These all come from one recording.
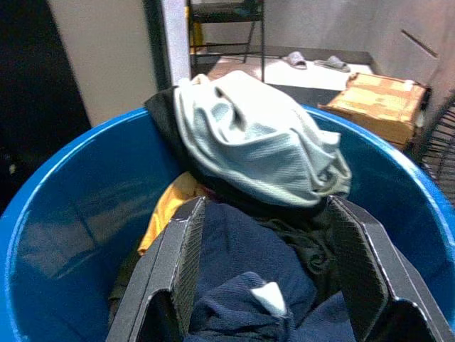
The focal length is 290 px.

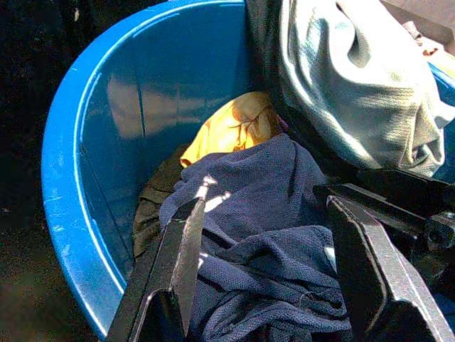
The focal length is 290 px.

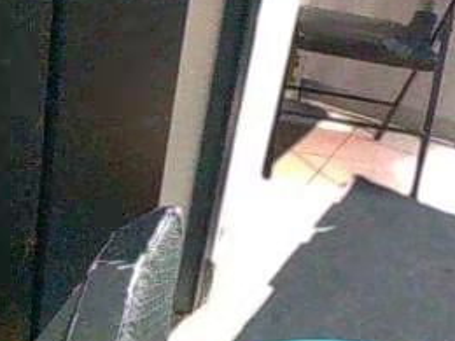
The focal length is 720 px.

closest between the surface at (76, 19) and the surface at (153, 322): the surface at (153, 322)
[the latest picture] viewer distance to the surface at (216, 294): 130.5 cm
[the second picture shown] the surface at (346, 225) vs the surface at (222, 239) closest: the surface at (346, 225)
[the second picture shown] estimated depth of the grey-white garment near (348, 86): 19.0 cm
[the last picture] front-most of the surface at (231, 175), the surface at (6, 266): the surface at (6, 266)
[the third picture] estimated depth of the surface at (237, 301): 130.0 cm
